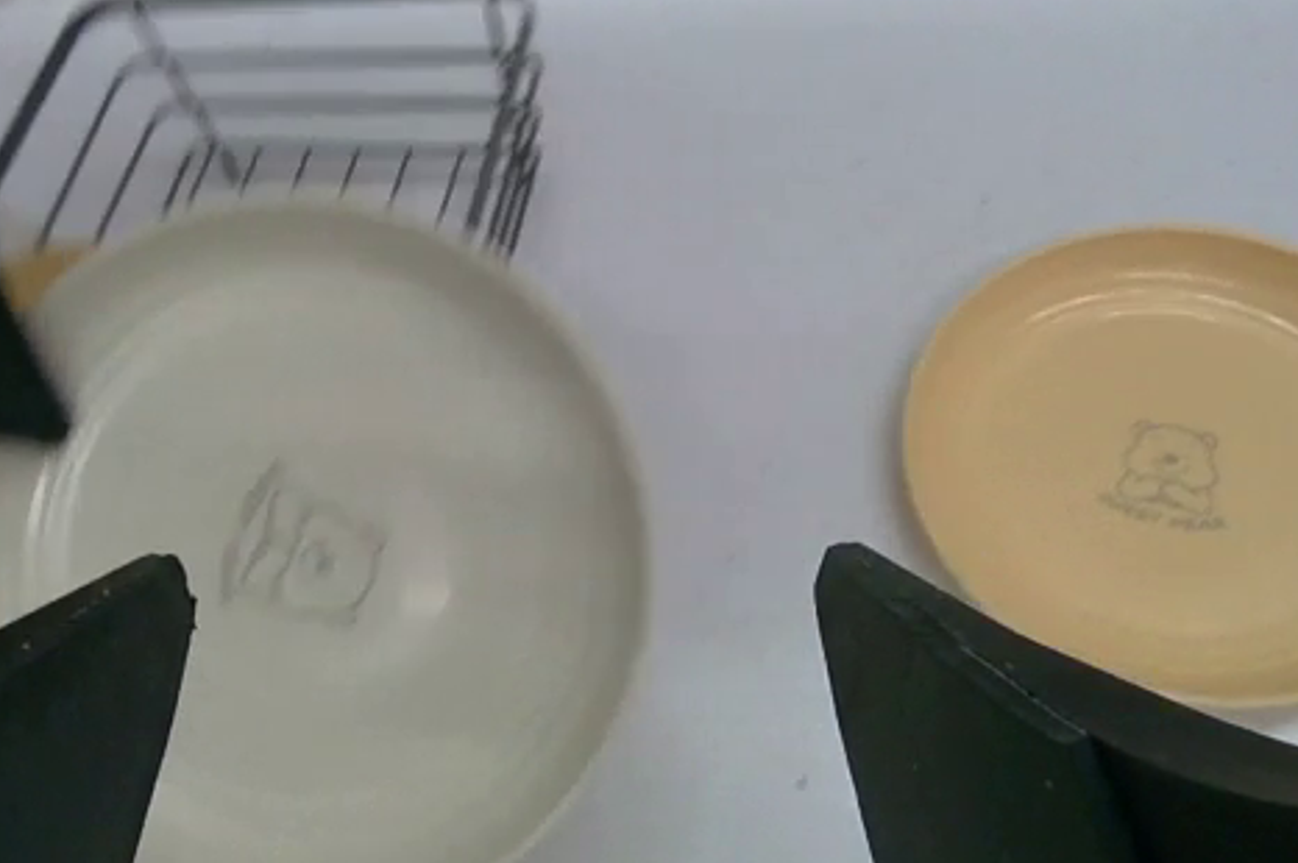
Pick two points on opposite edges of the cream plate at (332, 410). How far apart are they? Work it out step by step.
Actual size: about 18.9 cm
Edges: (84, 265), (519, 847)
Size in pixels = sqrt((519 - 84)^2 + (847 - 265)^2) = 727 px
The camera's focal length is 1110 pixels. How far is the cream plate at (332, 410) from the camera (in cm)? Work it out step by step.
Distance from the camera = focal length * actual size / size in pixels = 1110 * 18.9 / 727 = 28.9 cm
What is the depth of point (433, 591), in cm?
30.1
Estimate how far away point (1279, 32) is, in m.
0.500
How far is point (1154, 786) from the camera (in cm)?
7.0
